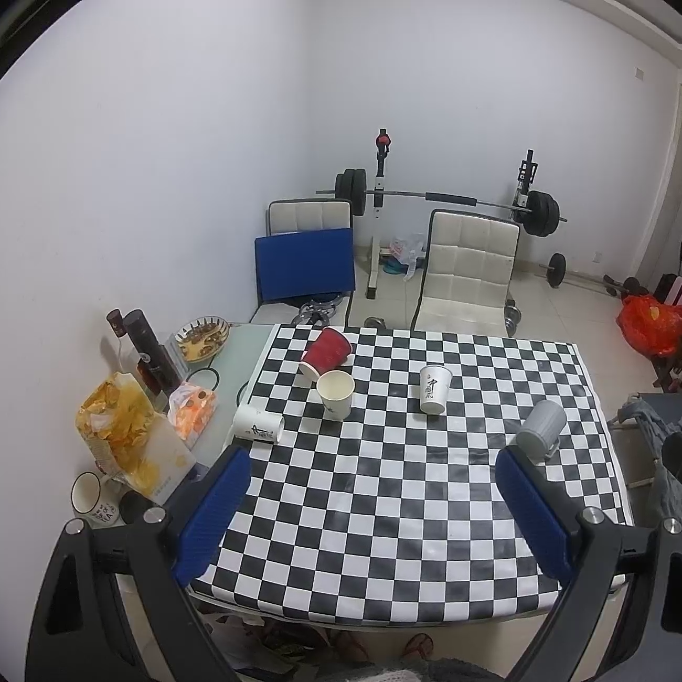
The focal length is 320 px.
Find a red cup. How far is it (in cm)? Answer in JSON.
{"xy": [326, 352], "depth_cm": 72.3}
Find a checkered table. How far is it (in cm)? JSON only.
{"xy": [396, 504], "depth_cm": 54.1}
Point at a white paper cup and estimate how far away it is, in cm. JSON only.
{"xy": [258, 424], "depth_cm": 58.9}
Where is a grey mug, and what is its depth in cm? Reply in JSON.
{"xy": [541, 429], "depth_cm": 56.1}
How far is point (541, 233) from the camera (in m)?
1.867
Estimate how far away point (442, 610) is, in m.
0.396
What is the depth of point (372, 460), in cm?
60.4
